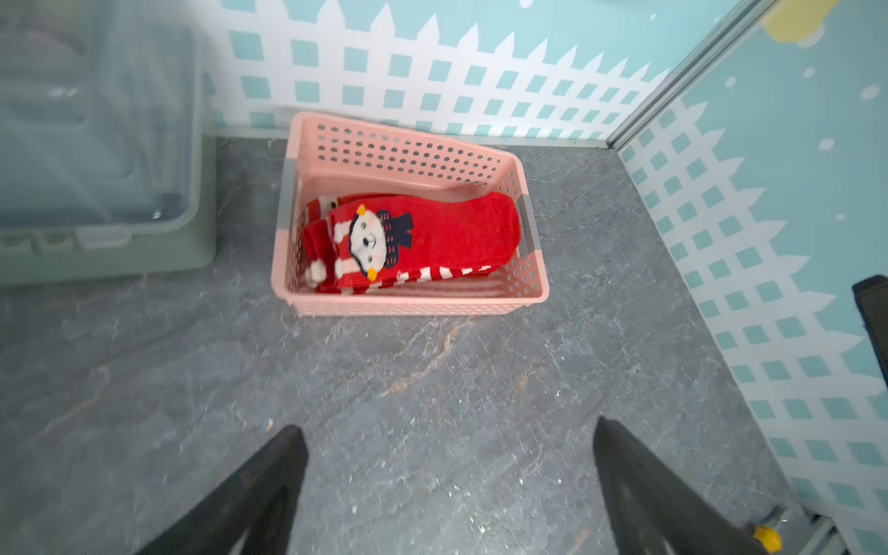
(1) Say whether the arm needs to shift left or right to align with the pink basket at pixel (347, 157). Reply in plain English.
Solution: The pink basket at pixel (347, 157) lies to the gripper's left.
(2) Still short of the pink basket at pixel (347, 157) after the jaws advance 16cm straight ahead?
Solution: Yes
